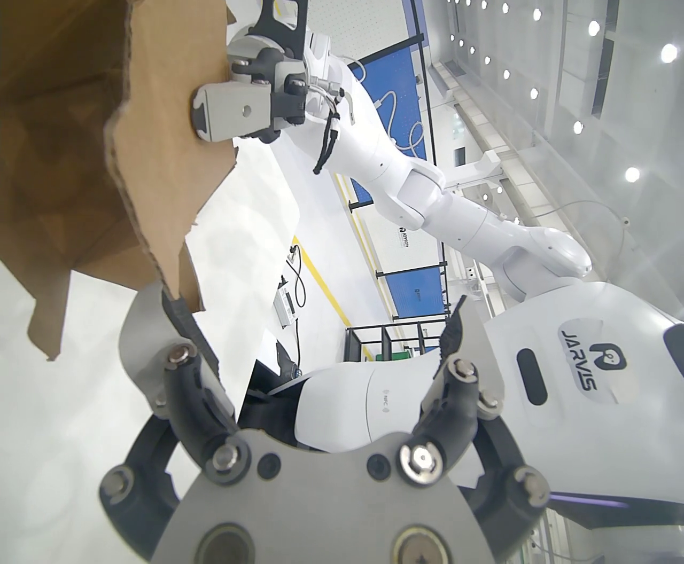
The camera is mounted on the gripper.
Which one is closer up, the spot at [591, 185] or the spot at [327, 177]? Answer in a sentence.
The spot at [327, 177] is closer to the camera.
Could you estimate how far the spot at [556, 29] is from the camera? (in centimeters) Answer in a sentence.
It's 297 centimeters away.
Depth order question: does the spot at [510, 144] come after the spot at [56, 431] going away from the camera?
Yep
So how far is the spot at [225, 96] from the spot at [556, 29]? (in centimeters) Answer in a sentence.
My estimate is 544 centimeters.
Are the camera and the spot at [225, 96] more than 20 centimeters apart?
Nope
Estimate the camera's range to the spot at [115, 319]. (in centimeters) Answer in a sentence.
It's 25 centimeters away.
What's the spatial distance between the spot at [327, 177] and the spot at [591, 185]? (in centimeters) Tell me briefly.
Roughly 378 centimeters in a straight line.
